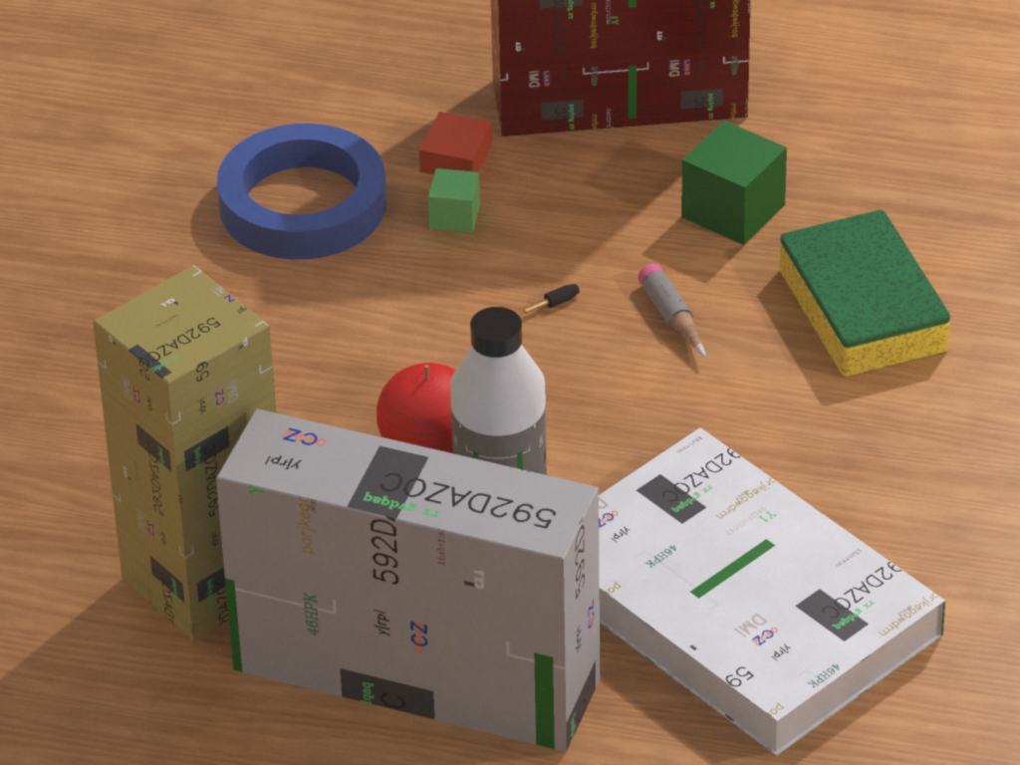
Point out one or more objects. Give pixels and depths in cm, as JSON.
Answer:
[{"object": "marker", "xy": [669, 304], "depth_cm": 273.0}, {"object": "block", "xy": [455, 143], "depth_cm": 284.5}]

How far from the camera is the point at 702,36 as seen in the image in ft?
9.310

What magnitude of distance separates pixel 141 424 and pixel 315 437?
100mm

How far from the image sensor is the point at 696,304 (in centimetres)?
275.3

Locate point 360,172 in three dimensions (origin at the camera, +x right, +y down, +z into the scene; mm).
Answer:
(-97, -136, 2817)

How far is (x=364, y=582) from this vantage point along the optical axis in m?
2.434

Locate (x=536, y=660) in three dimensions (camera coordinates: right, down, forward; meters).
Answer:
(0.015, 0.156, 2.429)

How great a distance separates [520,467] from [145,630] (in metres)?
0.240

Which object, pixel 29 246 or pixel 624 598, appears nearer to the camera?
pixel 624 598

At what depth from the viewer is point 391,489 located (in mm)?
2409

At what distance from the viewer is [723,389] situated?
2.694 meters

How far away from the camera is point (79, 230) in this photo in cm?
281.7

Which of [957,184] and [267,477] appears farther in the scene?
[957,184]

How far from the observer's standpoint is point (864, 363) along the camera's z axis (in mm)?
2695

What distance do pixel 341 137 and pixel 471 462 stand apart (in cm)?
47.6

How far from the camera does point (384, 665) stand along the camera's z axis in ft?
8.123

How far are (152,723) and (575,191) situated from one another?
530 millimetres

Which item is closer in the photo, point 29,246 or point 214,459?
point 214,459
